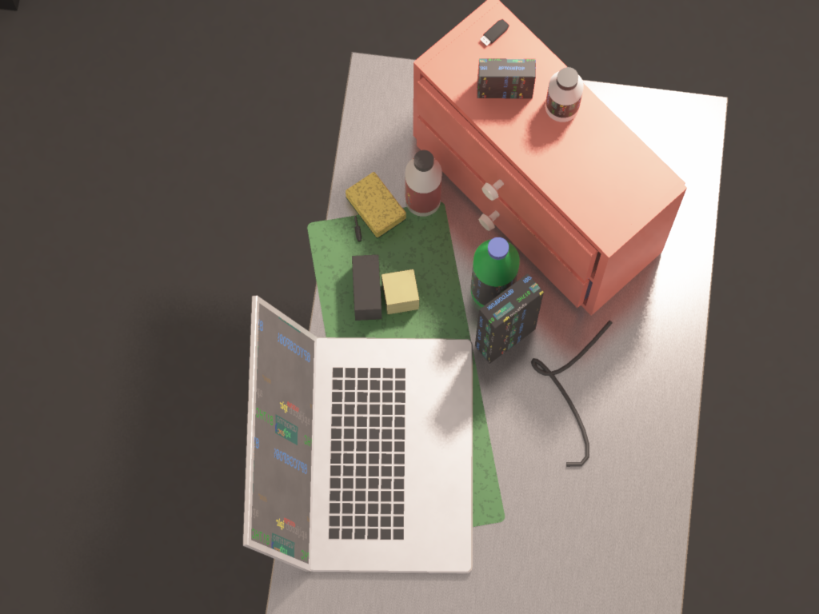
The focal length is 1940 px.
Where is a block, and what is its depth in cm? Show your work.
Pixel: (400, 292)
Edge pixels: (397, 272), (403, 311)
Size in pixels = √((403 − 397)² + (311 − 272)²) = 39 px
Real size ≈ 6.1 cm
Distance from the camera = focal length × real size ÷ size in pixels = 1940 × 6.1 ÷ 39 = 303.4 cm
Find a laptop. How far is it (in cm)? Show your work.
Pixel: (358, 450)
Edge pixels: (357, 572), (365, 338)
Size in pixels = √((365 − 357)² + (572 − 338)²) = 234 px
Real size ≈ 35.7 cm
Distance from the camera = focal length × real size ÷ size in pixels = 1940 × 35.7 ÷ 234 = 296.0 cm
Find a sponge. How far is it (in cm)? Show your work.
Pixel: (375, 205)
Edge pixels: (358, 181), (393, 228)
Size in pixels = √((393 − 358)² + (228 − 181)²) = 59 px
Real size ≈ 9.3 cm
Distance from the camera = focal length × real size ÷ size in pixels = 1940 × 9.3 ÷ 59 = 305.8 cm
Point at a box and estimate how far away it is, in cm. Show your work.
Pixel: (506, 77)
Edge pixels: (477, 78), (535, 78)
Size in pixels = 535 − 477 = 58 px
Real size ≈ 8.1 cm
Distance from the camera = focal length × real size ÷ size in pixels = 1940 × 8.1 ÷ 58 = 270.9 cm
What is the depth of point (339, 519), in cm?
287.9
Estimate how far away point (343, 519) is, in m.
2.879
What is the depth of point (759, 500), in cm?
376.4
